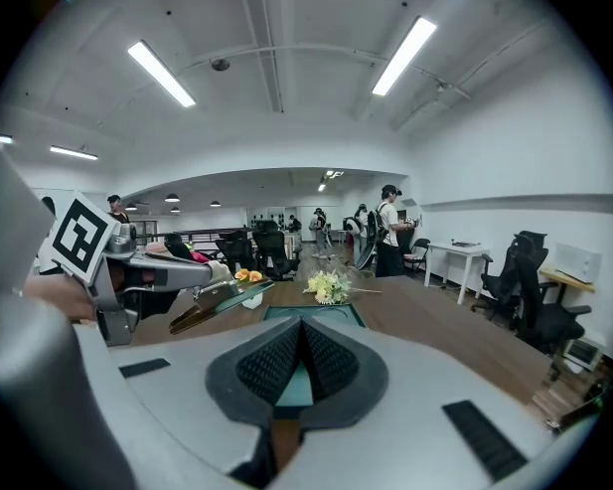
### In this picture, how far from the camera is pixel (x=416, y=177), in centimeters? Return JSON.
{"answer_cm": 246.7}

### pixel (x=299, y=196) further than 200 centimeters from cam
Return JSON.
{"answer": true}

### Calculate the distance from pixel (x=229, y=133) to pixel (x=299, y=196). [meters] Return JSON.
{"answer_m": 2.761}

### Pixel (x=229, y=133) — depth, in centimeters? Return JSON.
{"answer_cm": 234.1}

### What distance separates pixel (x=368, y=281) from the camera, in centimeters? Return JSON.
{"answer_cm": 74.1}

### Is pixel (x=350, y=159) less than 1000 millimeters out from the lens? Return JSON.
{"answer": false}

